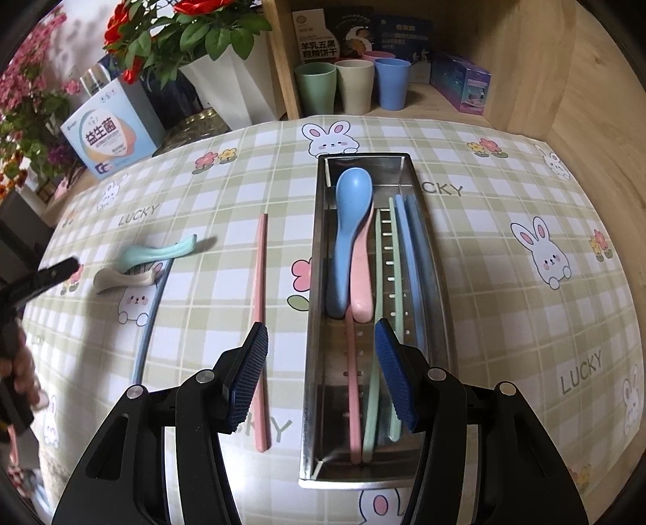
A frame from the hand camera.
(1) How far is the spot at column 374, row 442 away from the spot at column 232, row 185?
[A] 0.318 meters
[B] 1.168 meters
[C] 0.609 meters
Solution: A
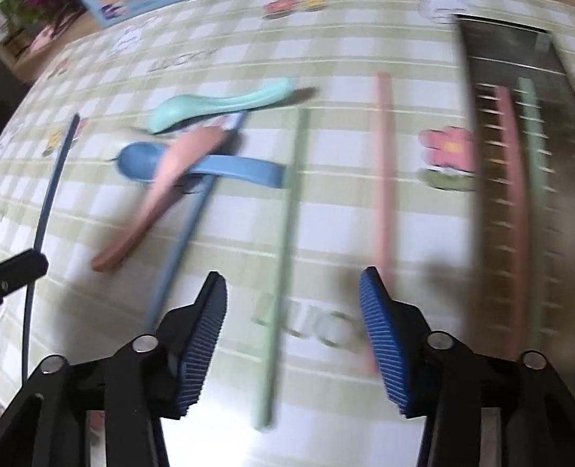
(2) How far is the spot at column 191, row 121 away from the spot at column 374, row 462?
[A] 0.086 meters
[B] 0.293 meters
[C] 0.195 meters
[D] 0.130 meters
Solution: B
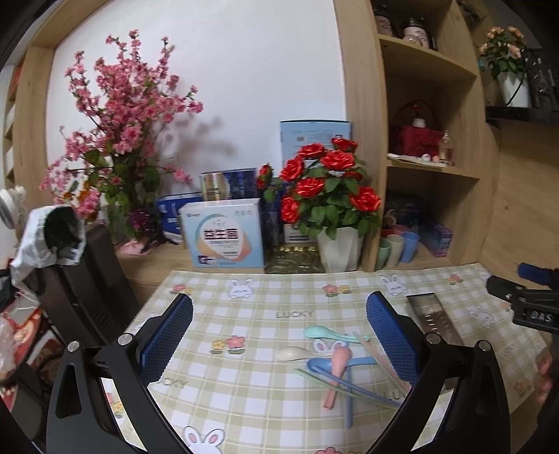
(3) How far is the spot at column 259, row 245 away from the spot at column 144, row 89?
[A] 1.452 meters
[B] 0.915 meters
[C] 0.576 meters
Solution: B
